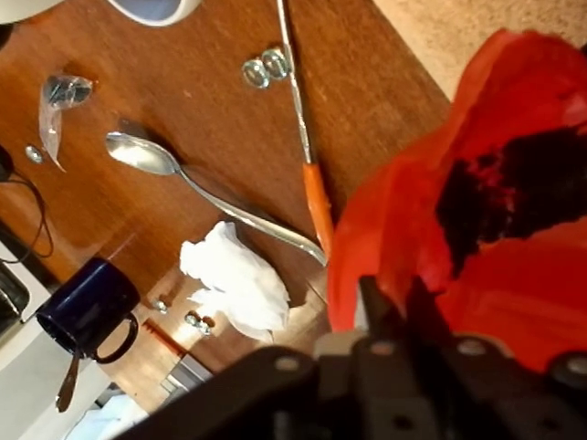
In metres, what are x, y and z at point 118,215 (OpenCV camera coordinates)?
(-0.185, -0.004, 0.698)

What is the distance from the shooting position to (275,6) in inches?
14.87

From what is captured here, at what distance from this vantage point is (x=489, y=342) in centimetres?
13.1

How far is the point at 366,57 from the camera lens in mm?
362

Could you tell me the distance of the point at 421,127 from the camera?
1.219ft

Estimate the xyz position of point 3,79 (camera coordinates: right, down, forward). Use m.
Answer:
(-0.284, -0.137, 0.649)

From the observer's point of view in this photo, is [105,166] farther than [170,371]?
No

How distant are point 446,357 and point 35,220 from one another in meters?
0.81

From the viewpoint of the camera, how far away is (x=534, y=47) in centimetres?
17.9

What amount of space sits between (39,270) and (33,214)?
144 millimetres

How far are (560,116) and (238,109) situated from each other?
0.941ft

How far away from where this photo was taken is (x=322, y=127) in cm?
42.1

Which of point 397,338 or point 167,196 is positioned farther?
point 167,196

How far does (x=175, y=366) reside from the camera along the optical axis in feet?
2.91

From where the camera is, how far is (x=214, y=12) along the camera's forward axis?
1.354 feet

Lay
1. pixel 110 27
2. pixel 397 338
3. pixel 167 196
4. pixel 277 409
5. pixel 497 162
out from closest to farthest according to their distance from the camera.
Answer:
pixel 277 409 < pixel 397 338 < pixel 497 162 < pixel 110 27 < pixel 167 196

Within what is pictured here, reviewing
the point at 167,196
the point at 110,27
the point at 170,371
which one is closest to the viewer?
the point at 110,27

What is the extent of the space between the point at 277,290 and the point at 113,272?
0.31 m

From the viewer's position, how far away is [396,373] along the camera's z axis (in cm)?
11.7

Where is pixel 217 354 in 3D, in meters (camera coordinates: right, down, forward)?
(-0.093, 0.165, 0.812)

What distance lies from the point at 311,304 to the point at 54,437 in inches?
62.06

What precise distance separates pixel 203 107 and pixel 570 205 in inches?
12.68

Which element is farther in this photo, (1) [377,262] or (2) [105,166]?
(2) [105,166]
